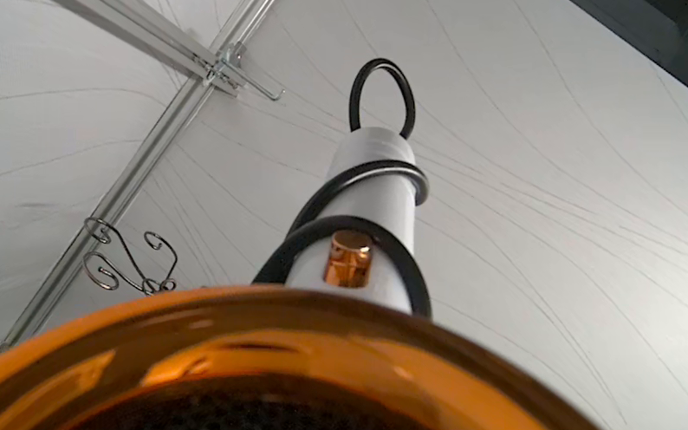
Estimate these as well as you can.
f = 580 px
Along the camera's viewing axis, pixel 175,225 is 91.0 cm out.
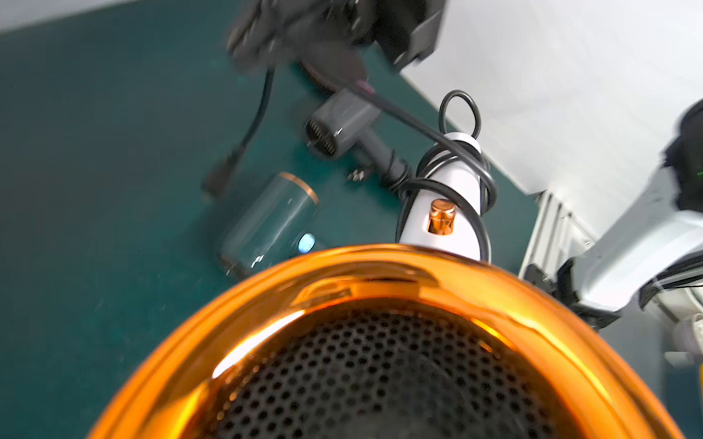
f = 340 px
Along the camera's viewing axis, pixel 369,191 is 53.8 cm out.
